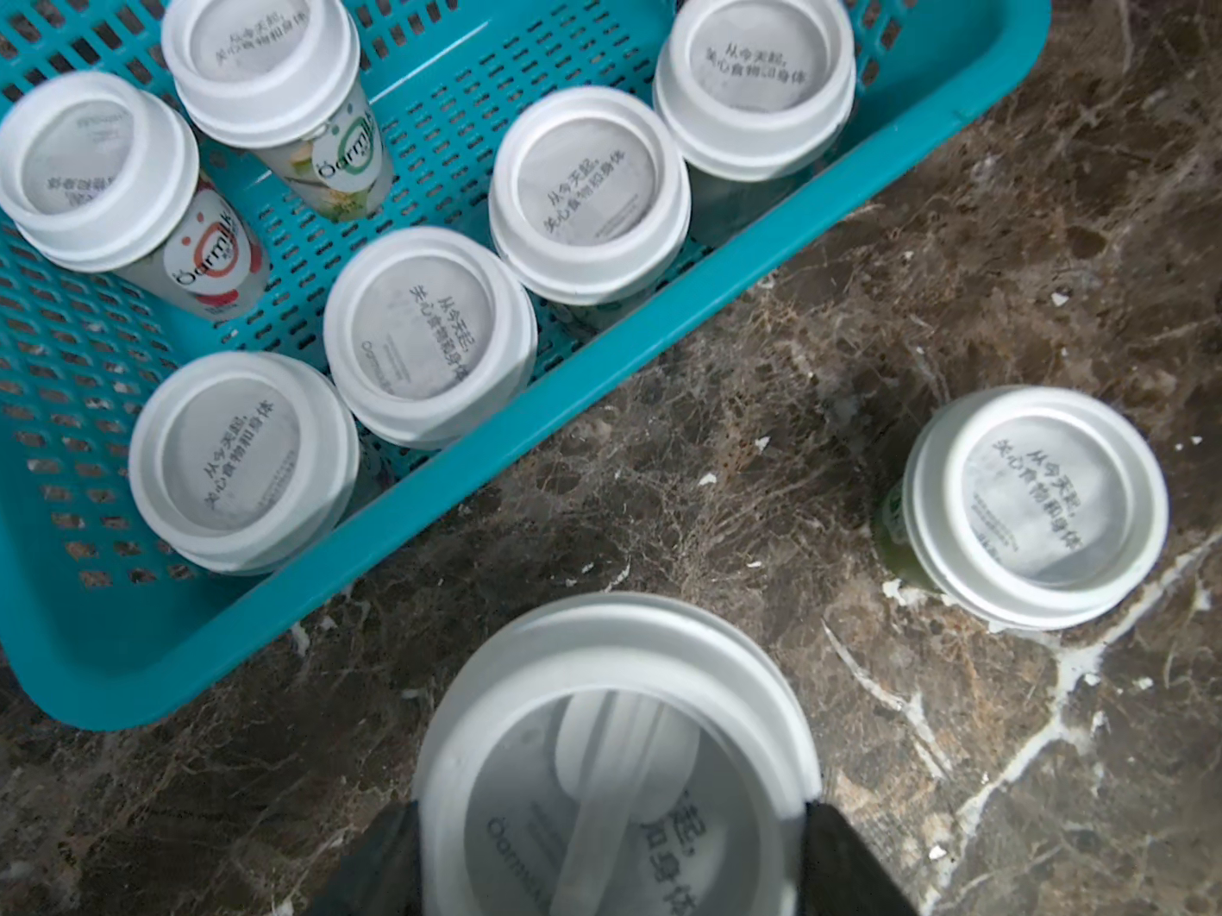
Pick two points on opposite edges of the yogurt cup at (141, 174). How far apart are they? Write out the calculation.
True span ≈ 6.3 cm
Endpoints: (107, 272), (167, 105)
Span in pixels = √((167 - 107)² + (272 - 105)²) = 177 px
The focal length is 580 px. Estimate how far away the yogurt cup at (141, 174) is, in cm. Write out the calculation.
Distance from the camera = focal length × true span / span in pixels = 580 × 6.3 / 177 = 20.6 cm
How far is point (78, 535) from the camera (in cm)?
18.3
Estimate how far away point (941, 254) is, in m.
0.272
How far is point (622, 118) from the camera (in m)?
0.204
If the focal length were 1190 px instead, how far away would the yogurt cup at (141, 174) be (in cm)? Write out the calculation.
Distance from the camera = focal length × true span / span in pixels = 1190 × 6.3 / 177 = 42.4 cm
